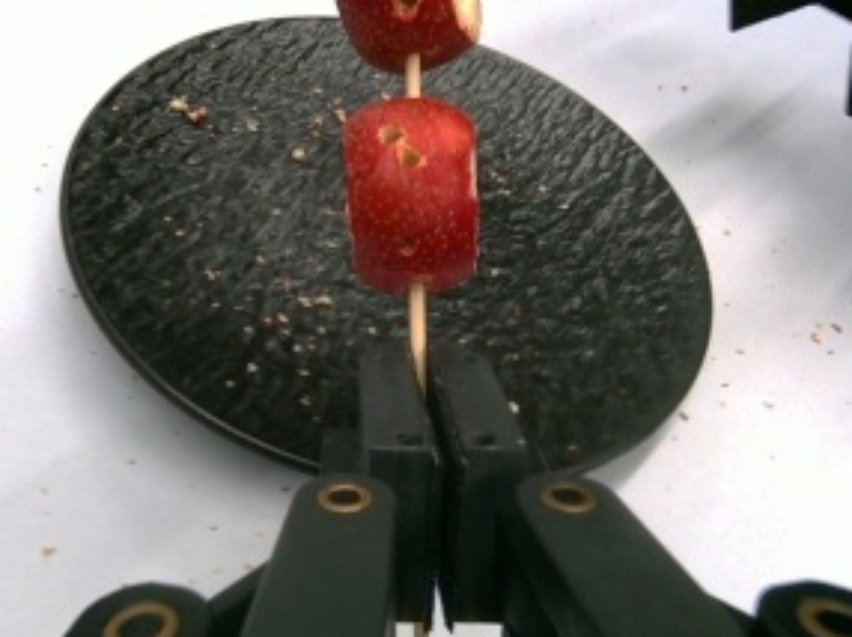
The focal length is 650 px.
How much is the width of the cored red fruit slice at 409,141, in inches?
about 0.7 inches
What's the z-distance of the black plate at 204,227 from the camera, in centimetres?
about 20.1 centimetres
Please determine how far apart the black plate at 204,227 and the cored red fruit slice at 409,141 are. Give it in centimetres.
about 12.6 centimetres
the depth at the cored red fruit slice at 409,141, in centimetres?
about 8.8 centimetres
